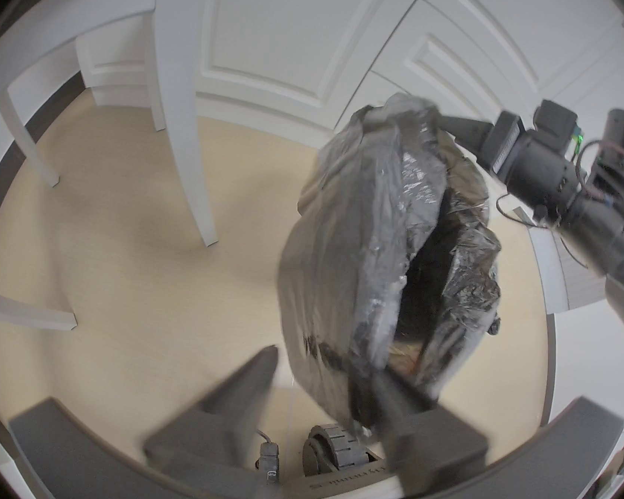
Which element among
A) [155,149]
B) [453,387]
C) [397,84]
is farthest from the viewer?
[453,387]

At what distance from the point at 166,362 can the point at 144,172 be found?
15.75 inches

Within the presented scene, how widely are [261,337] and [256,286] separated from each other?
0.315 feet

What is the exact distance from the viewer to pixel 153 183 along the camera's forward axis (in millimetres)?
341

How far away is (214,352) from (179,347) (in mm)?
61

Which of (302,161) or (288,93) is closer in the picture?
(288,93)

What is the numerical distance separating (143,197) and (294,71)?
0.416 metres

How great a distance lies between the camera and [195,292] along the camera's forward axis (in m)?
0.314

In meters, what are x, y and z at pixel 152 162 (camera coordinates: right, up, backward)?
(-0.375, 0.203, -0.353)

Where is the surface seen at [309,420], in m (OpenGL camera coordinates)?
(-0.008, -0.330, -0.296)

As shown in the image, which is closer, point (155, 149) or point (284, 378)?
point (284, 378)

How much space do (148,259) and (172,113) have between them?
0.305 meters

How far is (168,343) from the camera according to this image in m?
0.263

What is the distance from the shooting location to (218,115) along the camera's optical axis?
43.4cm

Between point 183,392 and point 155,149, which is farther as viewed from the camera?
point 155,149

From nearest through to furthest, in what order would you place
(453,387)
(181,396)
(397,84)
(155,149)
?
(181,396) → (397,84) → (155,149) → (453,387)

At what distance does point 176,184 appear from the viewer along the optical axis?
0.360 m

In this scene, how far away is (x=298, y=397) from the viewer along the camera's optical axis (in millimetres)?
309

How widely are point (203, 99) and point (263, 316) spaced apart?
1.806 ft

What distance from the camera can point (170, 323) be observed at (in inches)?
10.92

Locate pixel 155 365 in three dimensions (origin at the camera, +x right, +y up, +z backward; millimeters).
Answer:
(-267, -195, -240)

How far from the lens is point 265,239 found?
1.290 feet

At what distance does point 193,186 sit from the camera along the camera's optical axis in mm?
186
